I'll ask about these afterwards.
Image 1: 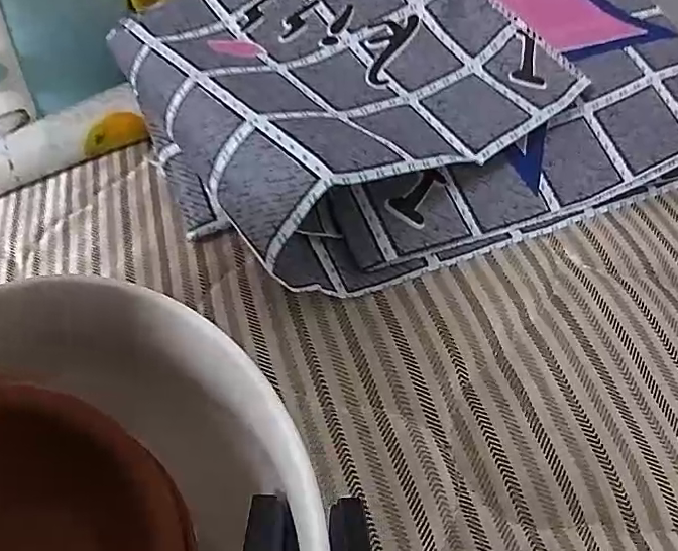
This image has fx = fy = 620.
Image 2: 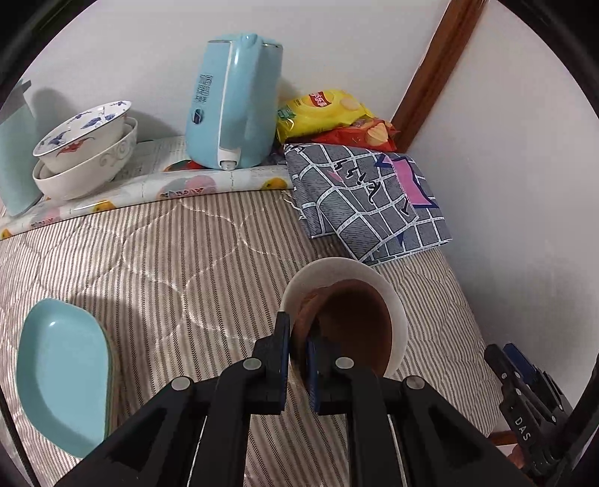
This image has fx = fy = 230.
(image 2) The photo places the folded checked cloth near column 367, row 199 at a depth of 31.1 centimetres.
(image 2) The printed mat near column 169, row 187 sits 25.3 centimetres from the camera.
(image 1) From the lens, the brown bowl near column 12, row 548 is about 10.4 centimetres away.
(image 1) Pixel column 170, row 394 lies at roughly 12.2 centimetres from the camera.
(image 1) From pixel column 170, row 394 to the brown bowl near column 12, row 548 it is 4.7 centimetres.
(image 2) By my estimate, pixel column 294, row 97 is 38.5 centimetres from the camera.
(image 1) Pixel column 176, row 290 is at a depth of 25.1 centimetres.
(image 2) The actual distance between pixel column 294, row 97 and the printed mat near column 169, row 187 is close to 31.8 centimetres.
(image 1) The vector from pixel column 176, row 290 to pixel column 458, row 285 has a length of 11.4 centimetres.
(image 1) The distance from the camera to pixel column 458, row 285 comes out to 23.7 centimetres.
